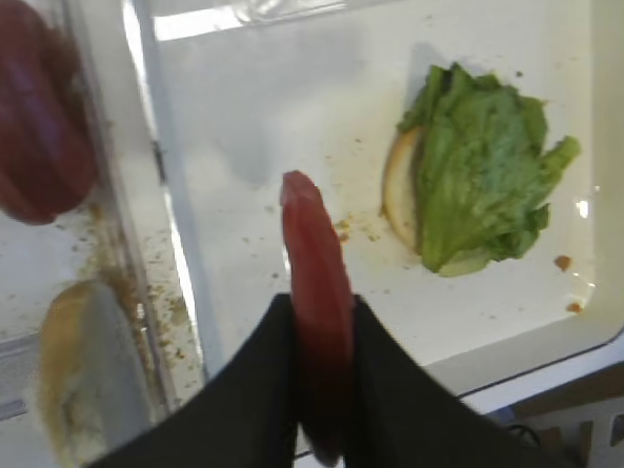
<question>Is the distance from the camera to point <483, 159> smaller than the distance from the camera to the thin red tomato slice at <316, 258>? True or false?</question>
<answer>false</answer>
<question>How far back from the lens is the metal tray at <252, 133>? Round it.</question>
<answer>25 centimetres</answer>
<question>Is the gap between the camera and point <205, 429> smaller than 9 centimetres? True or false?</question>
<answer>true</answer>
<question>depth from camera for point <115, 422>
Round it.</question>
<answer>18 centimetres</answer>
<question>ok so point <578, 133> and point <400, 49>, which one is further away from the camera in this shot</question>
<answer>point <578, 133></answer>
<question>I need to know which is nearer the camera, point <335, 311> or point <611, 407>.</question>
<answer>point <335, 311></answer>
<question>What's the distance between the metal tray at <252, 133> and the thin red tomato slice at <316, 258>? Round it.</question>
<answer>16 centimetres</answer>
